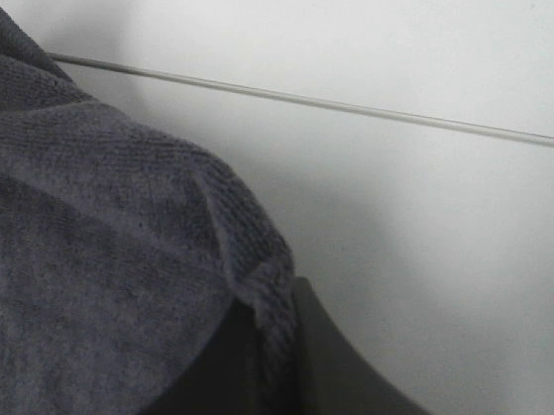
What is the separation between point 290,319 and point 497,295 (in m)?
0.089

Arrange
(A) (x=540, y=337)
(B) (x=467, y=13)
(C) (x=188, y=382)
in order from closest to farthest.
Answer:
(C) (x=188, y=382) → (A) (x=540, y=337) → (B) (x=467, y=13)

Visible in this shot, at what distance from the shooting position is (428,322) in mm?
162

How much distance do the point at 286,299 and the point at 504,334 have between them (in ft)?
0.280

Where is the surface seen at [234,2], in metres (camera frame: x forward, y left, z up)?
(0.218, 0.019, 0.091)

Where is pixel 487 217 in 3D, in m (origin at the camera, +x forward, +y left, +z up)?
(0.163, -0.068, -0.003)

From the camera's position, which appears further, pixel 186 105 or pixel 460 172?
pixel 186 105

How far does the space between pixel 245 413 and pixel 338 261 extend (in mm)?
112

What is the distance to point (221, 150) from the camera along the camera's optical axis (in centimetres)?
20.2

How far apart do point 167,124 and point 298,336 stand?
0.477 ft

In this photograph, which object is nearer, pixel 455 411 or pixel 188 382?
pixel 188 382

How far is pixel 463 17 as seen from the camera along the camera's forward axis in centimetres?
18.2

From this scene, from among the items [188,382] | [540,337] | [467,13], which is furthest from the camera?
[467,13]

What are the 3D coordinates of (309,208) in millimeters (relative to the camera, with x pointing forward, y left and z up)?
(184, -12, 0)

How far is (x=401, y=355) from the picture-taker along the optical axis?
0.162 m

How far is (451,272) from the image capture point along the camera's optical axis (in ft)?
0.535

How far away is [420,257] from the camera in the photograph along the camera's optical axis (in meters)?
0.167

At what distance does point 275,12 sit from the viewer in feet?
0.687

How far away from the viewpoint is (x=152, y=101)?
219mm

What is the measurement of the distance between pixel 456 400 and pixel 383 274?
1.68 inches

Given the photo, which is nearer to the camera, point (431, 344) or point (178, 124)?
point (431, 344)

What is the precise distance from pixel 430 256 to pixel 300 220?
0.047 metres

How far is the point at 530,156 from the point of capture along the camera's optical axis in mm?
164
